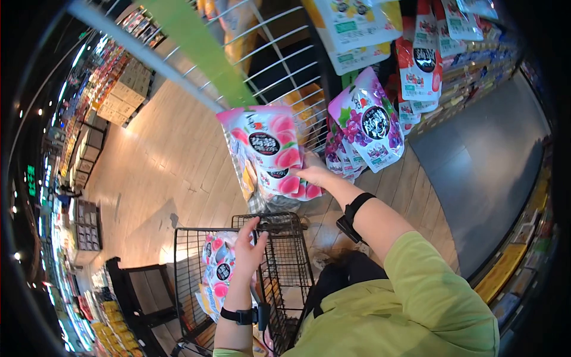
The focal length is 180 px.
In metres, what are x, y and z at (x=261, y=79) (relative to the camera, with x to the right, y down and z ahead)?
(-0.043, -0.169, 0.270)

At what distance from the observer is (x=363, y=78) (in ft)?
0.902

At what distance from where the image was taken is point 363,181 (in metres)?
1.350

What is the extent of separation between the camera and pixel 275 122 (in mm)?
299

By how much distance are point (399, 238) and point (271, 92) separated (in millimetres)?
338

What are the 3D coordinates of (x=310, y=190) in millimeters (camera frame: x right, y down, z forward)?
(78, 31, 610)

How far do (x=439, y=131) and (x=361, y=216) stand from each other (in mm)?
1585

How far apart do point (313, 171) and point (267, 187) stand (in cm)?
17.1

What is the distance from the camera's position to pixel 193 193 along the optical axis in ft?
6.096

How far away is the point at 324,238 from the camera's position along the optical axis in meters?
1.380

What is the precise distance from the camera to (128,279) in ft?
3.669

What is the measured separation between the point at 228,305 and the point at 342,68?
18.79 inches

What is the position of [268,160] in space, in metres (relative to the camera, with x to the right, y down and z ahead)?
(-0.043, -0.046, 0.399)

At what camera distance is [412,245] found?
0.217 meters

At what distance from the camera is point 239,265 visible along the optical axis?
36.0 cm

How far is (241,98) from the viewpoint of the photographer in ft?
0.859
